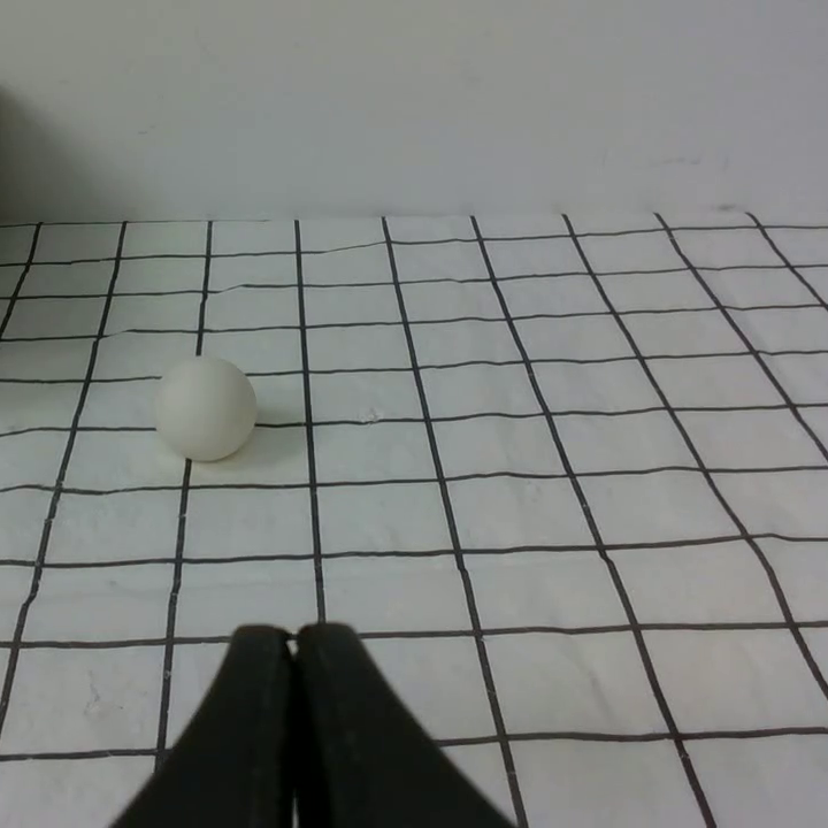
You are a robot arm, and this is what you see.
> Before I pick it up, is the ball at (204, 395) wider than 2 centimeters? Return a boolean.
true
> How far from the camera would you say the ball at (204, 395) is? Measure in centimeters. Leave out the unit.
38.6
